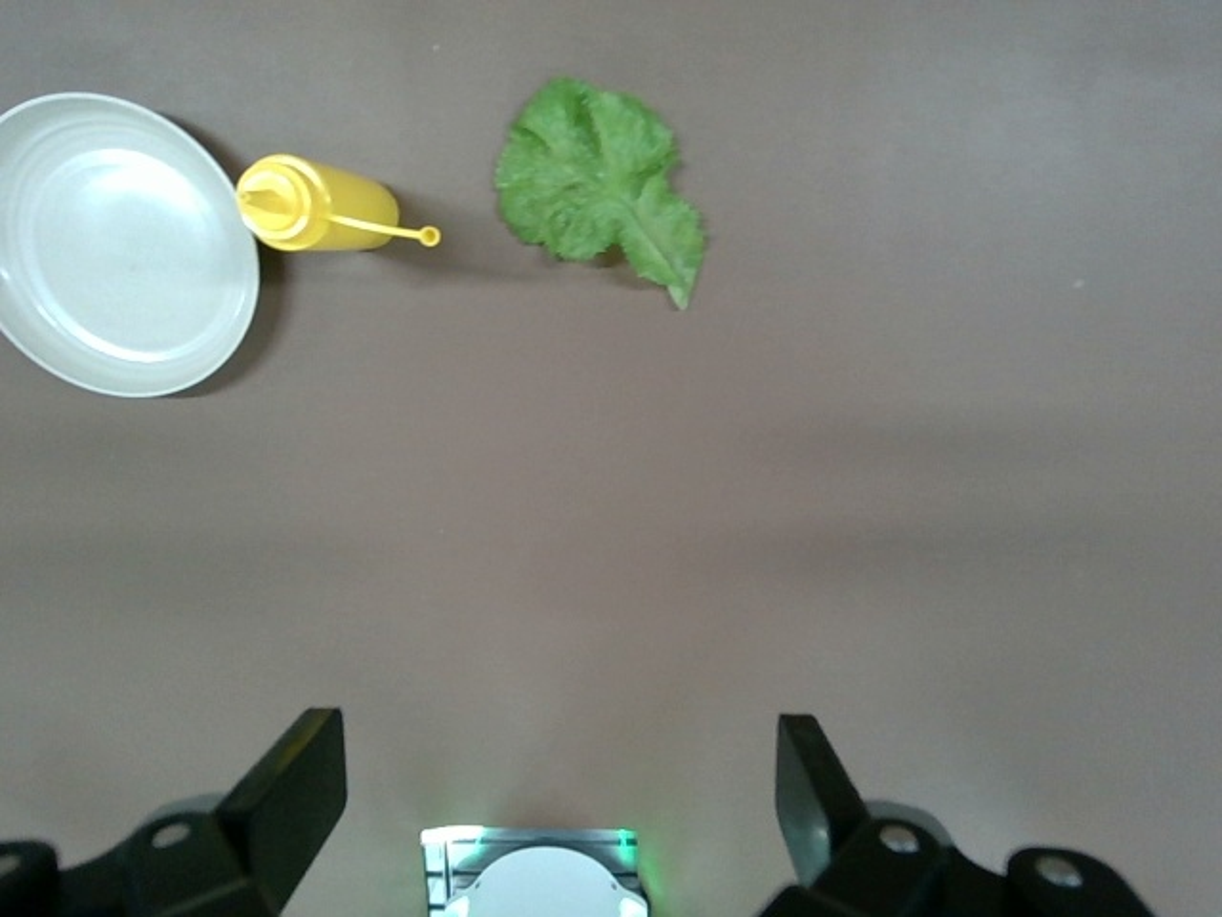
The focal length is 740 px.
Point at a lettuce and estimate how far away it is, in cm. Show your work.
Location: (587, 161)
Edge pixels: (509, 142), (701, 221)
Size in pixels = √((701 − 509)² + (221 − 142)²) = 208 px
Actual size ≈ 14.2 cm
Distance = focal length × actual size / size in pixels = 740 × 14.2 / 208 = 50.5 cm
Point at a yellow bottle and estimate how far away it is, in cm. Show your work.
Location: (302, 205)
Edge pixels: (338, 169), (338, 249)
Size in pixels = 249 − 169 = 80 px
Actual size ≈ 4.4 cm
Distance = focal length × actual size / size in pixels = 740 × 4.4 / 80 = 40.7 cm
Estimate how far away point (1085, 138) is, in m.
0.505
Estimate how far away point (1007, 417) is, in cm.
56.2
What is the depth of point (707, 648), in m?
0.618
